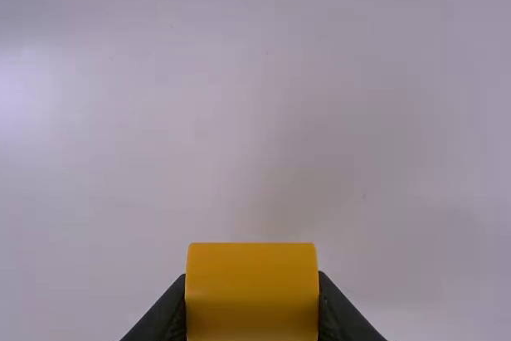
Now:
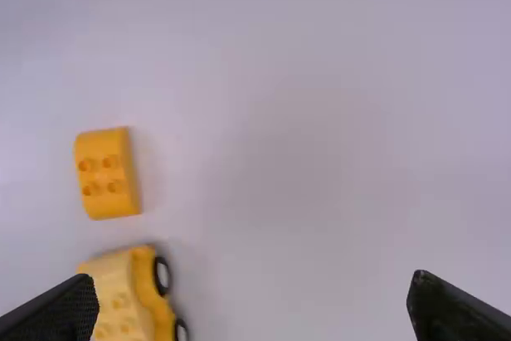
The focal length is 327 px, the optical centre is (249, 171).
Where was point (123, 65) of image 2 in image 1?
[319, 70]
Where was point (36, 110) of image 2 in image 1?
[177, 109]
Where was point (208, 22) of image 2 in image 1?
[475, 33]
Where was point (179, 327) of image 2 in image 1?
out of view
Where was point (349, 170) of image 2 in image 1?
out of view
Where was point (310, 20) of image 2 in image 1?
out of view
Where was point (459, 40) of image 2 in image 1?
out of view
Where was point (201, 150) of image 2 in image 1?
[397, 221]
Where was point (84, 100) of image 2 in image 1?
[247, 110]
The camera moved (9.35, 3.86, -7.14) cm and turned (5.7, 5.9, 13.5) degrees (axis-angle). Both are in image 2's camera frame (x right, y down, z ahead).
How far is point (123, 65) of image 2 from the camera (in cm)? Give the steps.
Same point in image 1: (319, 70)
Lens distortion: small
Corrected for the turn = (319, 70) rotated by (-5.7, -5.9, -13.5) degrees = (263, 96)
Disparity in x = 263 - 123 = 140 px
Pixels from centre = 263 - 249 = 14 px
Depth = (focal length × move right - pixels from centre × move ahead) / disparity = (327 × 9.35 - 14 × (-7.14)) / 140 = (3057.45 - (-99.96)) / 140 = 3157.41 / 140 = 22.6 cm
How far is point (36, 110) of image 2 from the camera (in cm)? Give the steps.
Same point in image 1: (177, 109)
Lens distortion: small
Corrected for the turn = (177, 109) rotated by (-5.7, -5.9, -13.5) degrees = (133, 163)
Disparity in x = 133 - 36 = 97 px
Pixels from centre = 133 - 249 = -116 px
Depth = (focal length × move right - pixels from centre × move ahead) / disparity = (327 × 9.35 - (-116) × (-7.14)) / 97 = (3057.45 - 828.24) / 97 = 2229.21 / 97 = 23.0 cm
